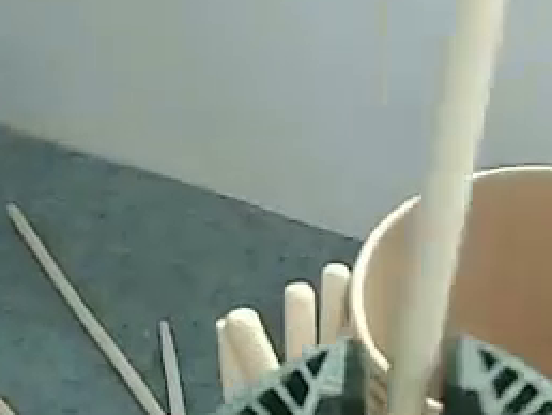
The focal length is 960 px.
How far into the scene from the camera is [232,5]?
0.47 meters

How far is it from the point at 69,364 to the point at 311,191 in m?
0.15

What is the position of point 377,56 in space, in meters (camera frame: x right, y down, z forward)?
(0.046, -0.069, 0.438)

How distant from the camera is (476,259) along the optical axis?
0.721 ft

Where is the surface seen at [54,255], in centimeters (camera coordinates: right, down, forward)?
(-10.6, 2.3, 49.8)

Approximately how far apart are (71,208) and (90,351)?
0.12 metres

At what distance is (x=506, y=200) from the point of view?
210 millimetres

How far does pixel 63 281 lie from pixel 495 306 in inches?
11.51

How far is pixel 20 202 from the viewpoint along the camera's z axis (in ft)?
1.78

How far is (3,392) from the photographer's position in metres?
0.42

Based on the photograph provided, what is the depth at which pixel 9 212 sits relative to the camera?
1.746ft

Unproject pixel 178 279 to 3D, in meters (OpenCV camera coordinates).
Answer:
(-0.045, 0.034, 0.475)

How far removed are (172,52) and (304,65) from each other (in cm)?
8.5

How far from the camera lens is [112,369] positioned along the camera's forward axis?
430 mm

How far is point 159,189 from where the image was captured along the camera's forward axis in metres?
0.54

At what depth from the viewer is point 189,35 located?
50.3 centimetres
